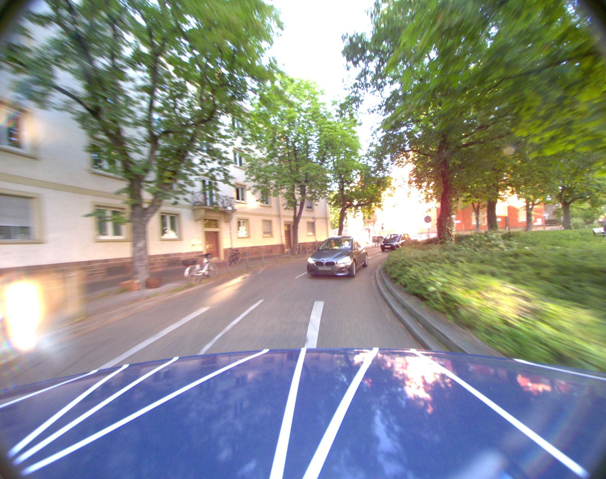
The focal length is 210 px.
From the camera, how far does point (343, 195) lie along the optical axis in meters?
21.8

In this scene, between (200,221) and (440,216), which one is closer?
(440,216)

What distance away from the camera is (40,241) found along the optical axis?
7667 mm

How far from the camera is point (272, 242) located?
834 inches

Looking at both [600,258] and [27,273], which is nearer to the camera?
[600,258]

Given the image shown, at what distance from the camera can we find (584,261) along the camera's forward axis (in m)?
4.70

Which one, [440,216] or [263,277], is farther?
[440,216]

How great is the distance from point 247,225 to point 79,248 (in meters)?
11.1

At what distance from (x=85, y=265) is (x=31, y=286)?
1641 mm

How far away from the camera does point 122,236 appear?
34.4 feet

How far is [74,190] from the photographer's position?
868 cm

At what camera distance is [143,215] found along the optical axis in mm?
7754

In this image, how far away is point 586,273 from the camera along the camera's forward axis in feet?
13.0

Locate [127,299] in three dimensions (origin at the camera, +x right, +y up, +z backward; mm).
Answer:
(-5540, -1808, -6654)

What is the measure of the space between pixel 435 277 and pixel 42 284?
1252 centimetres

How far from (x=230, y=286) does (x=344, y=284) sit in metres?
4.49

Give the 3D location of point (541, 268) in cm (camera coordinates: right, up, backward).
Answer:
(477, -52, -427)

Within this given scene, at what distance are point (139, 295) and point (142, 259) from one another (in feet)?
4.39

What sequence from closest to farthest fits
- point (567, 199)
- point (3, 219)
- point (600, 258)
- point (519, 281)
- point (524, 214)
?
point (519, 281), point (600, 258), point (3, 219), point (567, 199), point (524, 214)

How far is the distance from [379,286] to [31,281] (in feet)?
38.7

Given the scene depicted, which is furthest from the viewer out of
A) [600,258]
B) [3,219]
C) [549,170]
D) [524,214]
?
[524,214]

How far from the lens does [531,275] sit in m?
4.24

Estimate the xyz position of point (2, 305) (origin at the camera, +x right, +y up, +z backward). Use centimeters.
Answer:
(-912, -192, -644)
